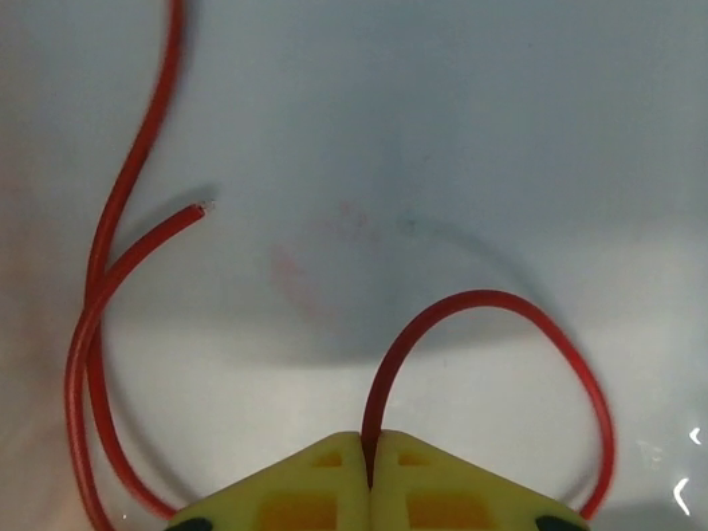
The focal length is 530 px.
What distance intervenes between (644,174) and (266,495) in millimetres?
95

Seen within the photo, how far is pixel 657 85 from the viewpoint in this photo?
0.341 feet

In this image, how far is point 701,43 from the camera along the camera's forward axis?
0.102 m

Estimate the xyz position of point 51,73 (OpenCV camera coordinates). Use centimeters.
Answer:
(-5.4, -3.4, 9.4)

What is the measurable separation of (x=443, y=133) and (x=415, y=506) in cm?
6.8

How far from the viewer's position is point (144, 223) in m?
0.104

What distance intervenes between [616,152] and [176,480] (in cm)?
11.7

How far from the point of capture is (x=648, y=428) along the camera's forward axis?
12.0cm

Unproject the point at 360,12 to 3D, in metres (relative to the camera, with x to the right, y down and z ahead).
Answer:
(0.001, -0.047, 0.098)

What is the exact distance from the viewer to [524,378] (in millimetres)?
116

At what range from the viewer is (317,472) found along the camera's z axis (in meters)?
0.076

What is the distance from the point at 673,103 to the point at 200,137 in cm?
9.5

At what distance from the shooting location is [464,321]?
0.368ft

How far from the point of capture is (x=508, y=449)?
119 mm

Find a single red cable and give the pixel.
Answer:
[496, 301]
